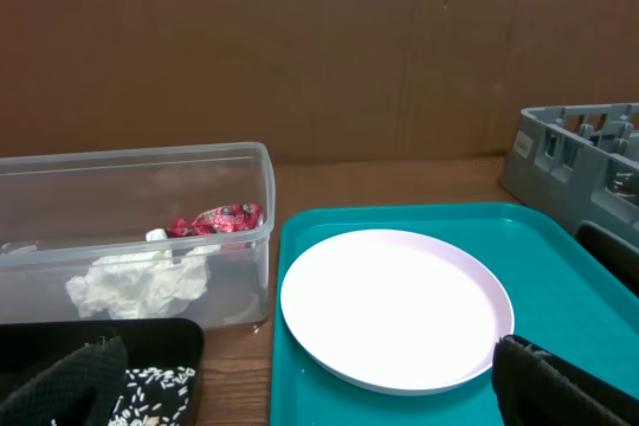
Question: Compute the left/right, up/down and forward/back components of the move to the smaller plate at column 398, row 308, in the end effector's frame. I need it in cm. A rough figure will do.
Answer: Measured from the fingertips in the tool frame, the smaller plate at column 398, row 308 lies 8 cm to the right, 15 cm down and 19 cm forward.

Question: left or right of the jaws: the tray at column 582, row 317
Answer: My answer: right.

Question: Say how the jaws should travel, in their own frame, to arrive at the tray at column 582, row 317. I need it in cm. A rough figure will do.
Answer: In the end effector's own frame, reaching the tray at column 582, row 317 takes a move of 23 cm to the right, 15 cm down and 18 cm forward.

